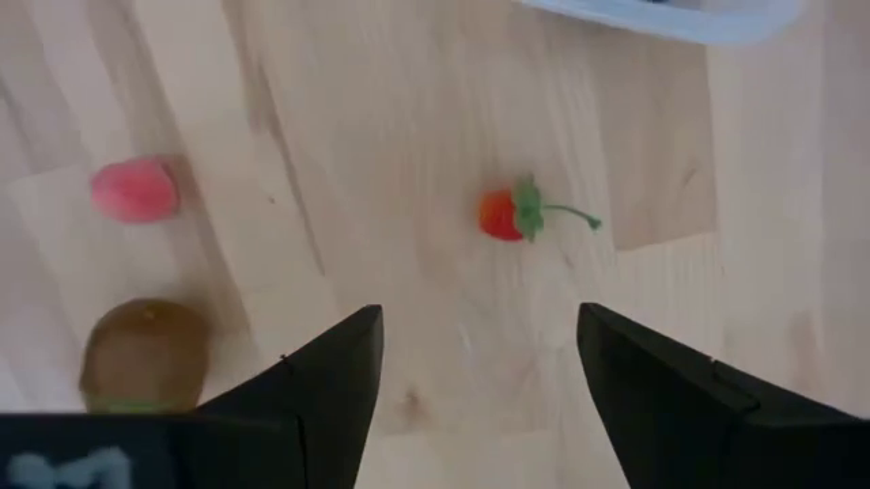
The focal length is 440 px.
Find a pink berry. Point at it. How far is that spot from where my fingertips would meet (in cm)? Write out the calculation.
Where the fingertips would meet: at (480, 322), depth ~ 10.9 cm
Pink berry: at (133, 188), depth ~ 18.7 cm
Ahead = object depth - fingertip depth = 18.7 - 10.9 = 7.8 cm
Right of the fingertips ~ -14.1 cm
Down from the fingertips ~ -4.4 cm
Distance = sqrt(ahead**2 + right**2 + down**2) = sqrt(7.8**2 + (-14.1)**2 + (-4.4)**2) = 16.7 cm
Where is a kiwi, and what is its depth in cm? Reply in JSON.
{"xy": [143, 355], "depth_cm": 19.1}
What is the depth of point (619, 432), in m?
0.085
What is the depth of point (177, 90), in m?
0.198
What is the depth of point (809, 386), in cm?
22.8
